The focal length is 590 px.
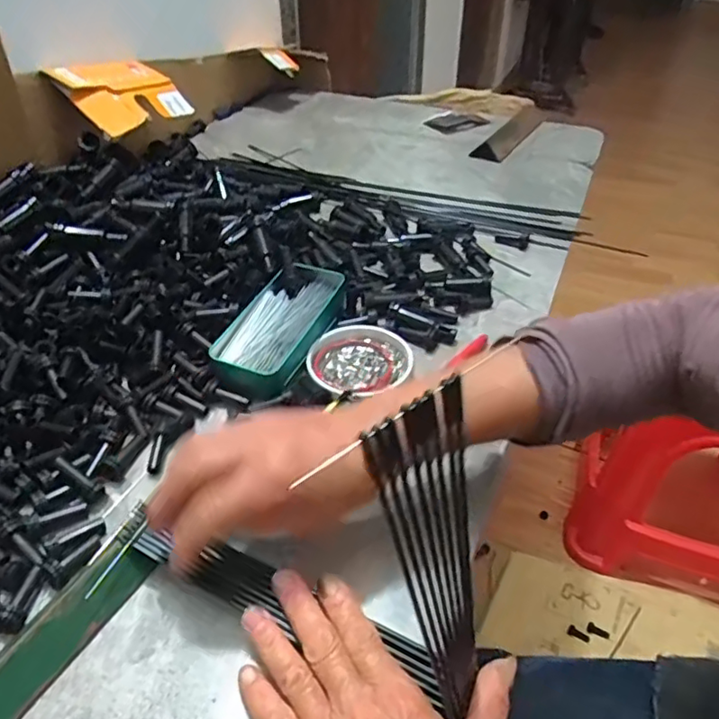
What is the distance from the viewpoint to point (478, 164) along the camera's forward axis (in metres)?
0.885

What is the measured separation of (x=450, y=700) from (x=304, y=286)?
0.385 metres

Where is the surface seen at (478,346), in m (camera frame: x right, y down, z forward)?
(0.110, -0.012, 0.547)

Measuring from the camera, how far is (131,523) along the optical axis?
37.8 cm

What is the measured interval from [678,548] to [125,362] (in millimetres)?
1107

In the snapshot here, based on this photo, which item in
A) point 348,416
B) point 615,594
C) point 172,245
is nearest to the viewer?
point 348,416

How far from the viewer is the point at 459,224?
0.719m

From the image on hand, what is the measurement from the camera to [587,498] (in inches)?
51.19

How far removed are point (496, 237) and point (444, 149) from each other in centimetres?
32.5

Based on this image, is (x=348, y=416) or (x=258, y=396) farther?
(x=258, y=396)

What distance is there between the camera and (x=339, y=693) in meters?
0.298

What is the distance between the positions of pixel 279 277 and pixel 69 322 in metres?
0.195

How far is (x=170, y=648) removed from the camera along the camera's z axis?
0.343 meters

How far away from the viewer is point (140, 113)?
75.2 centimetres

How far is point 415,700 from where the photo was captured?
0.292m

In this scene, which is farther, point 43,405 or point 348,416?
point 43,405

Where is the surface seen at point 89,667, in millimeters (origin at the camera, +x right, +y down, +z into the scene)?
(-152, 174, 335)

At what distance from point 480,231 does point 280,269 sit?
0.883 feet

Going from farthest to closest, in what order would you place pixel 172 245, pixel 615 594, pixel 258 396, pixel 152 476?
pixel 615 594, pixel 172 245, pixel 258 396, pixel 152 476

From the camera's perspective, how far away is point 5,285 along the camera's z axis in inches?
21.11

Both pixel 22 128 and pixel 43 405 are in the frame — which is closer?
pixel 43 405

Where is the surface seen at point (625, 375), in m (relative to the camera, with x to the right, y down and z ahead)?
(0.161, 0.010, 0.360)

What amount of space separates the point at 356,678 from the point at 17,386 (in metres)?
0.352
